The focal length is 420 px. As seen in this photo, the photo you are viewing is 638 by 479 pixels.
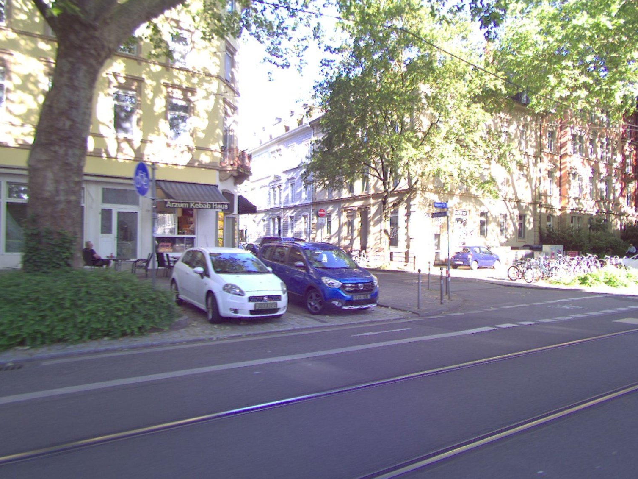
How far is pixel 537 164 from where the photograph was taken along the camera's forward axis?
117 feet

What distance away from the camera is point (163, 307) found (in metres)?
7.76

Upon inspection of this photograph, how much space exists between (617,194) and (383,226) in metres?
32.8

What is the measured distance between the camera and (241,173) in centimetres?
2271

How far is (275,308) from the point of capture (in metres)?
8.64

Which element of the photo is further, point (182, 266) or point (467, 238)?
point (467, 238)

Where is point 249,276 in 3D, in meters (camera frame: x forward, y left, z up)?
(8.74, 1.46, -0.75)

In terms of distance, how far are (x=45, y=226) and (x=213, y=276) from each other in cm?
322

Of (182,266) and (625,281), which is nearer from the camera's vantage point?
(182,266)

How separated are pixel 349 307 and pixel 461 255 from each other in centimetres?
1736

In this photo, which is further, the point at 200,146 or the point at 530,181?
the point at 530,181

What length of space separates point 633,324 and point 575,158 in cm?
3535

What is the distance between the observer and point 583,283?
1723cm

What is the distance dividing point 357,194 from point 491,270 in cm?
1340

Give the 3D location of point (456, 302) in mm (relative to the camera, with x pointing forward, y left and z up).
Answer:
(11842, -3905, -1730)

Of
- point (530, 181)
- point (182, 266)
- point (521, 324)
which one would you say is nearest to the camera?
point (521, 324)

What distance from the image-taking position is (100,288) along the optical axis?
747 centimetres

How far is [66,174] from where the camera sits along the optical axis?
7.90 m

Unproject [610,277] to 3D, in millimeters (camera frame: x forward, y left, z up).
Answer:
(17471, -12209, -1522)

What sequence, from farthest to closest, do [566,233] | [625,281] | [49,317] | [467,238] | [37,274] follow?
[566,233], [467,238], [625,281], [37,274], [49,317]

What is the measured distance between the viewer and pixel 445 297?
39.7 ft

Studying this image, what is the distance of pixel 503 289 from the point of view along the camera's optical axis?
15.0 metres

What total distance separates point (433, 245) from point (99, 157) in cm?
2537
